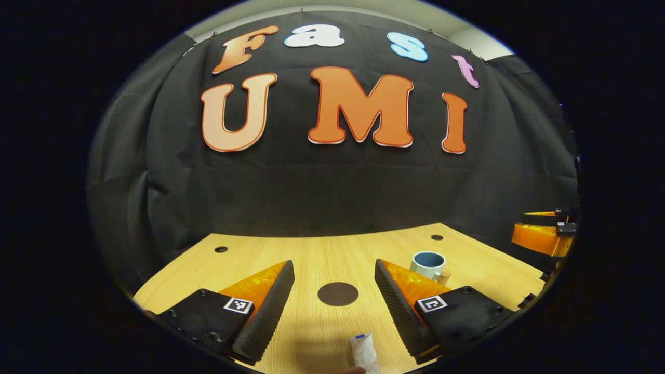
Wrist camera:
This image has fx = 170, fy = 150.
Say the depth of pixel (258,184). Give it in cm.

53.7 centimetres

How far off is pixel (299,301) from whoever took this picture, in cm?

26.2 centimetres

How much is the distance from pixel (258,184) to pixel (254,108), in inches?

12.2 inches

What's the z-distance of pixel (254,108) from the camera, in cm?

46.6 centimetres

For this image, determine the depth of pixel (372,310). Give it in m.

0.230 metres

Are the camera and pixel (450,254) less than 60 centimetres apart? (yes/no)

yes

